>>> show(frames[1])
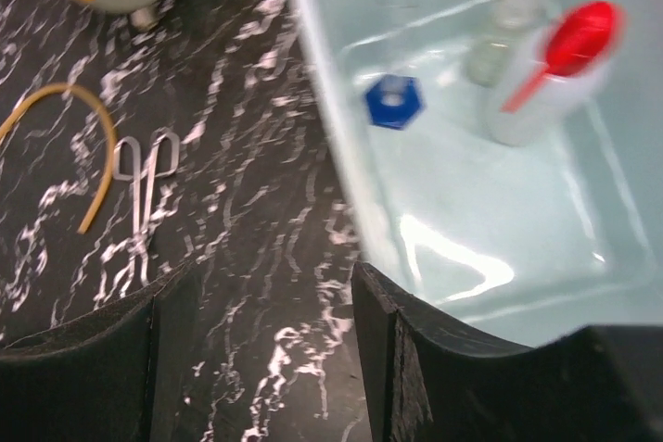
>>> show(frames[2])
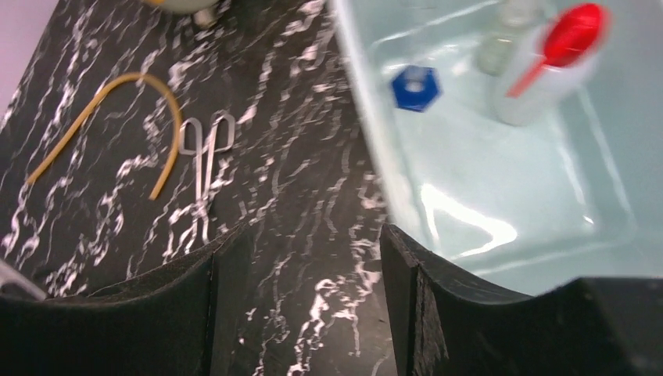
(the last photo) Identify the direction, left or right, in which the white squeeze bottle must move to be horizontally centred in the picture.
left
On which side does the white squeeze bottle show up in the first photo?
right
